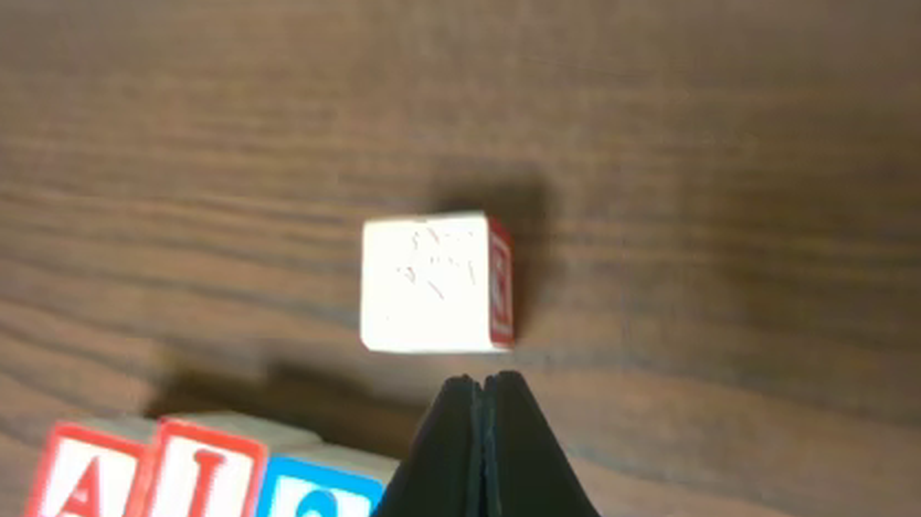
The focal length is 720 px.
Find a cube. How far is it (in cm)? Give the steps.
Location: (438, 259)
Edge pixels: (363, 282), (511, 282)
Size in pixels = 511 - 363 = 148 px
Physical size ≈ 3.6 cm
Distance from the camera = focal length * physical size / size in pixels = 720 * 3.6 / 148 = 17.5 cm
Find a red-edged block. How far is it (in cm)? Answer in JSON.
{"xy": [73, 515], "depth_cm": 16.9}
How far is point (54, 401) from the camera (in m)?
0.215
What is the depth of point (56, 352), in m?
0.220
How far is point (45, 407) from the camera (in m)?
0.215
